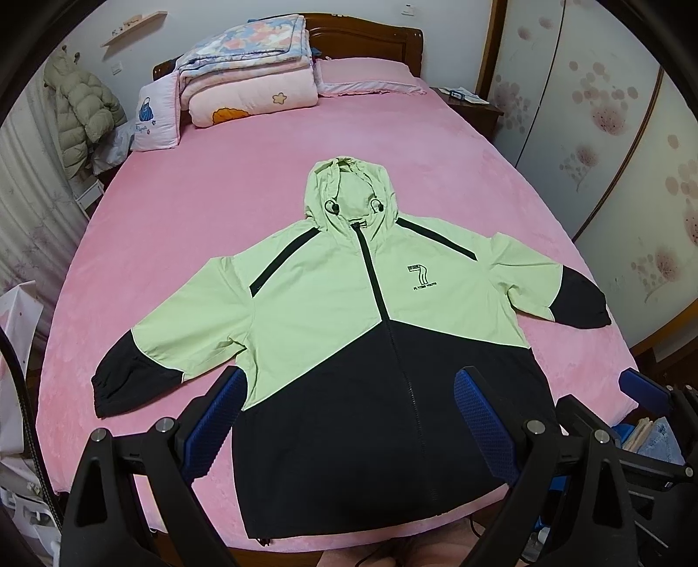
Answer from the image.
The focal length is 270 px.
> depth of the spot at pixel (x=403, y=154)
(in cm)
82 centimeters
> Of the spot at pixel (x=396, y=249) and the spot at pixel (x=415, y=117), which has the smaller depth?
the spot at pixel (x=396, y=249)
> Checking: how far is the spot at pixel (x=345, y=378) from my camera right now, in cm?
43 centimeters
> Please tell me the depth of the spot at pixel (x=203, y=504) as seen from the camera. (in cm)
31 centimeters
> Depth of the spot at pixel (x=445, y=389) from the viewer, in cm?
41 centimeters
> From where this photo was taken, how far away is the spot at pixel (x=404, y=427), in cm?
38 centimeters
> How far do you reckon the spot at pixel (x=415, y=117) is from the spot at pixel (x=403, y=154), in cm?
40 centimeters
